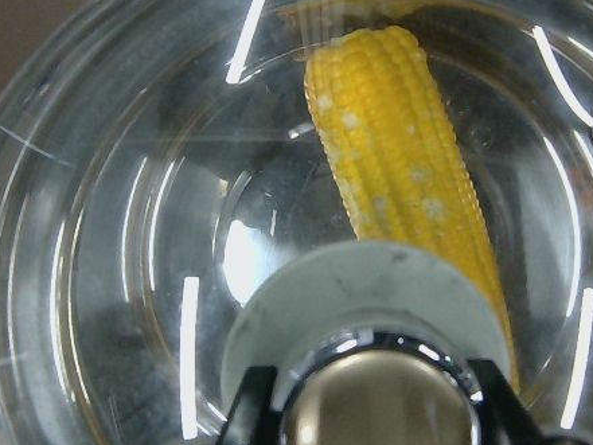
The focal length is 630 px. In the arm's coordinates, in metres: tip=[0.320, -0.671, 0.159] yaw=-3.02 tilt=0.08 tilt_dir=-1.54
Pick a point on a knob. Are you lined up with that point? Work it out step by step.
Knob: at (381, 438)
Going straight down, the gripper lands at: (367, 394)
Offset right in the image ≈ 0.000 m
Offset up in the image ≈ 0.007 m (as if seen from straight overhead; perspective puts the point's pixel below the landing spot)
Image right, in the arm's axes = (cos(yaw), sin(yaw)) = (cos(-3.02), sin(-3.02)) = (-0.993, -0.121)
Image up, in the arm's axes = (-sin(yaw), cos(yaw)) = (0.121, -0.993)
Move = offset right × image right + offset up × image up = 0.000 × (-0.993, -0.121) + 0.007 × (0.121, -0.993) = (0.001, -0.007) m
Target = tip + move = (0.320, -0.671) + (0.001, -0.007) = (0.321, -0.678) m
Length of the move = √(0.001² + (-0.007)²) = 0.007 m
Lined up (within 0.02 m)? 0.007 < 0.02, so yes
